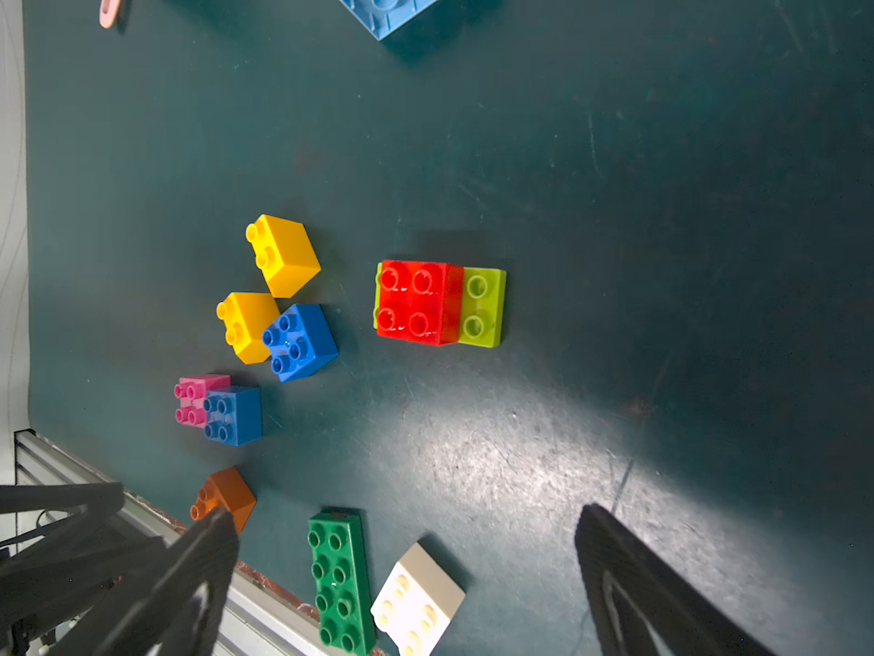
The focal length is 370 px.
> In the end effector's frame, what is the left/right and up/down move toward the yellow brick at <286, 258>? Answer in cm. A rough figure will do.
left: 6cm and up: 3cm
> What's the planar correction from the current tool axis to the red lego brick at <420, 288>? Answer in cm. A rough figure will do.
right: 1cm and up: 3cm
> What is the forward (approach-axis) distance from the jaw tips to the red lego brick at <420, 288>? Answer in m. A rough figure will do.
0.09m
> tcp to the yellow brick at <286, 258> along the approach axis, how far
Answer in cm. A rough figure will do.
13cm
